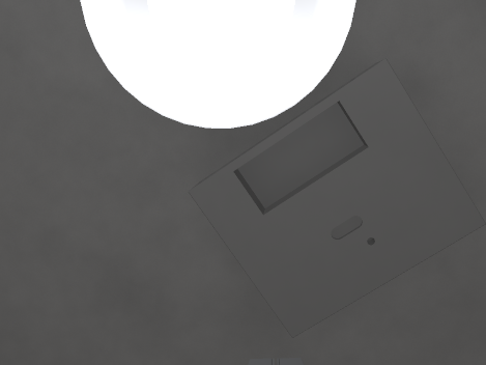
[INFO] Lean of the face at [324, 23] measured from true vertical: 63°
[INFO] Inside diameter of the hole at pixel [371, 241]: 5 millimeters
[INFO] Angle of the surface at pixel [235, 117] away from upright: 64°
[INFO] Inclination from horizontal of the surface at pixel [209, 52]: 0°
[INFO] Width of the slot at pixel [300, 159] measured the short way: 36 millimeters
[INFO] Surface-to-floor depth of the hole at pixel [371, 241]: 10 millimeters
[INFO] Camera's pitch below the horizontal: 78°
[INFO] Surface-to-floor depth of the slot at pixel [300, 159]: 19 millimeters
